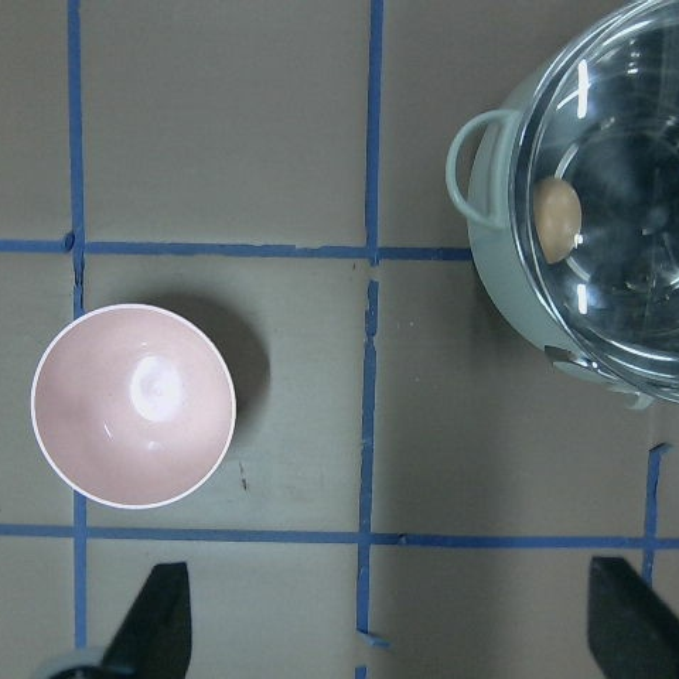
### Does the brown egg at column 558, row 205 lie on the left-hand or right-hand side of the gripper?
Easy: right.

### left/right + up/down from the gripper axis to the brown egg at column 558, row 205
Move 13.9 centimeters to the right and 11.7 centimeters up.

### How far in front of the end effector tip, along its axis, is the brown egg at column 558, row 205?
The brown egg at column 558, row 205 is 30.6 centimeters ahead.

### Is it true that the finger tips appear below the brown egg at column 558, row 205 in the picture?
Yes.

